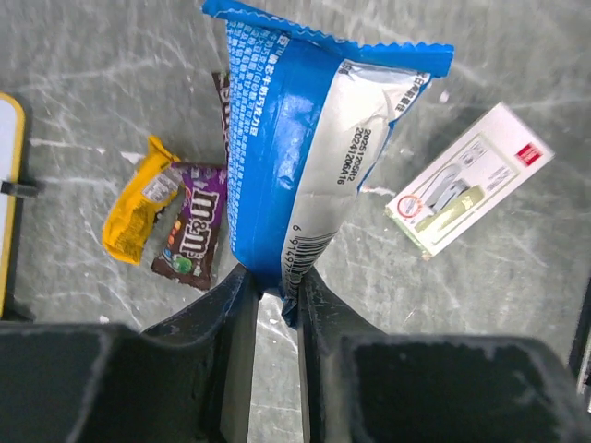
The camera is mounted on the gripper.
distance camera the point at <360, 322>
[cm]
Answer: 8 cm
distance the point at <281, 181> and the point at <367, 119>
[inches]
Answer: 1 in
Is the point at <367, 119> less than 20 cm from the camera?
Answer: yes
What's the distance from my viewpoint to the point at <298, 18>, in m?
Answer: 0.32 m
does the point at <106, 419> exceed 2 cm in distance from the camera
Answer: yes
